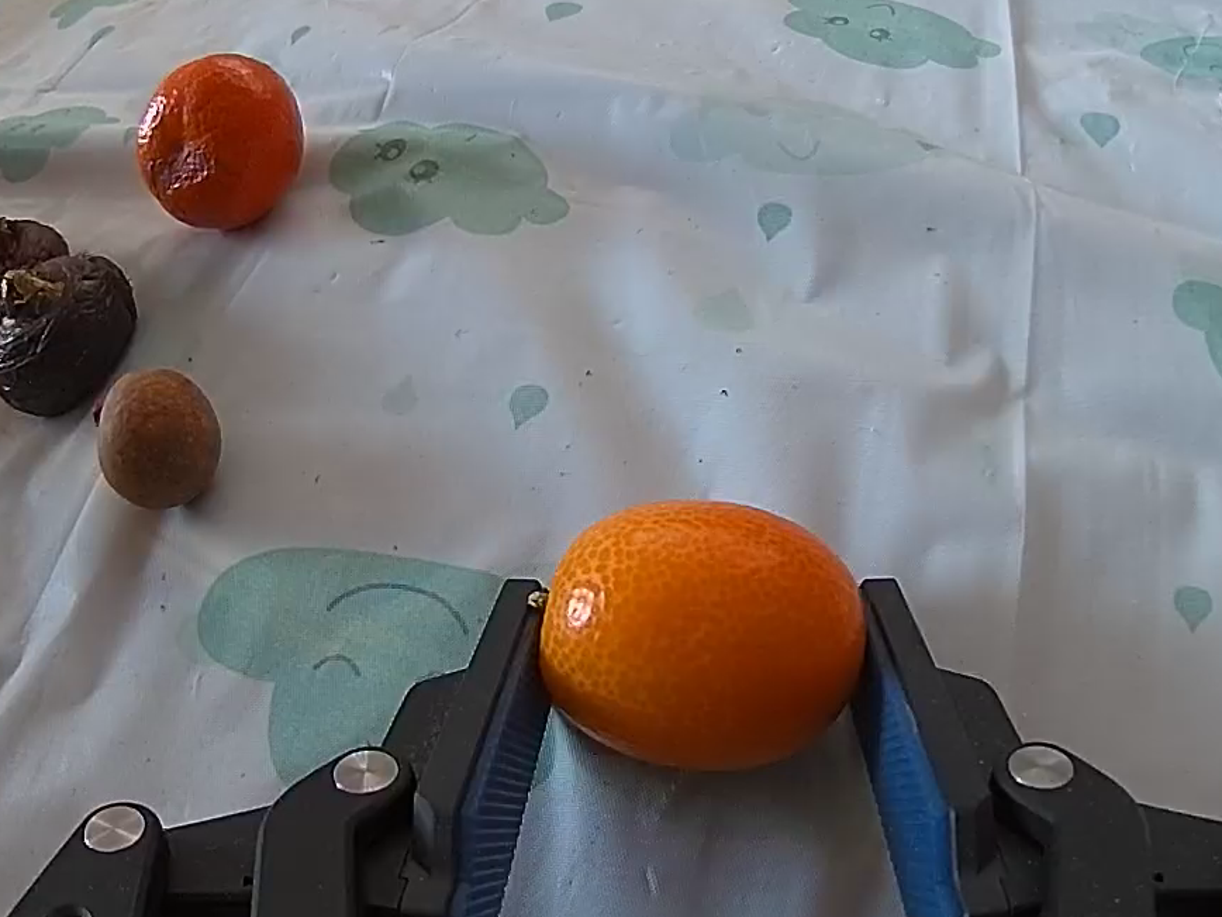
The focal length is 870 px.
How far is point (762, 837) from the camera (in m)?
0.107
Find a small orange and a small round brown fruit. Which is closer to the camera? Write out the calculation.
Small orange: pixel (704, 633), depth: about 9.7 cm
Small round brown fruit: pixel (156, 423), depth: about 13.0 cm
Comparison: 9.7 < 13.0
Closer: small orange
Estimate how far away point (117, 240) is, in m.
0.192
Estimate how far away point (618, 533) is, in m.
0.107
